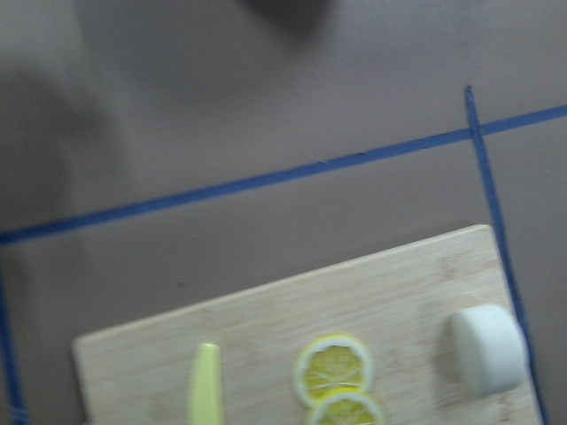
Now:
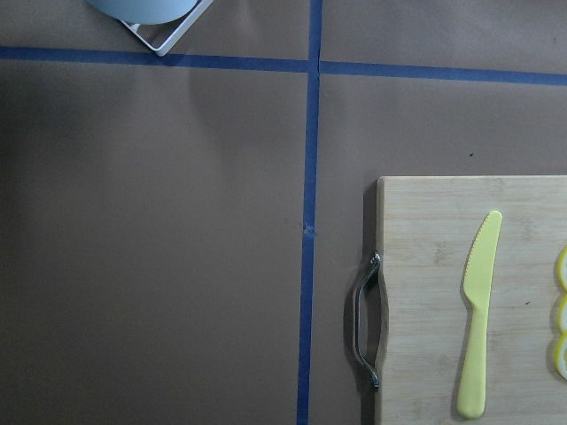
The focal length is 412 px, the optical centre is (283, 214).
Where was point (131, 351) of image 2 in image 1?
out of view
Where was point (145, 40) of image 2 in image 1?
out of view
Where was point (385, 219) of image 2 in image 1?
[88, 385]
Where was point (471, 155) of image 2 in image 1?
[181, 285]
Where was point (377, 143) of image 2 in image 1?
[72, 301]
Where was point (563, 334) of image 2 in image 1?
out of view
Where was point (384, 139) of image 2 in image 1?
[78, 295]
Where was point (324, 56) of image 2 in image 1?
out of view
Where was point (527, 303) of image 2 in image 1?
out of view
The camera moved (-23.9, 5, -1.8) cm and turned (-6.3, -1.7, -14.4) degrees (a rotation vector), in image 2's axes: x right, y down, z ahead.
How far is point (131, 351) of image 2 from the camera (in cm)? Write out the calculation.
In image 1: out of view, so can't triangulate
Estimated depth ≈ 33.8 cm
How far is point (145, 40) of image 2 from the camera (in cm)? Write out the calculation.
In image 1: out of view, so can't triangulate
Estimated depth ≈ 32.4 cm
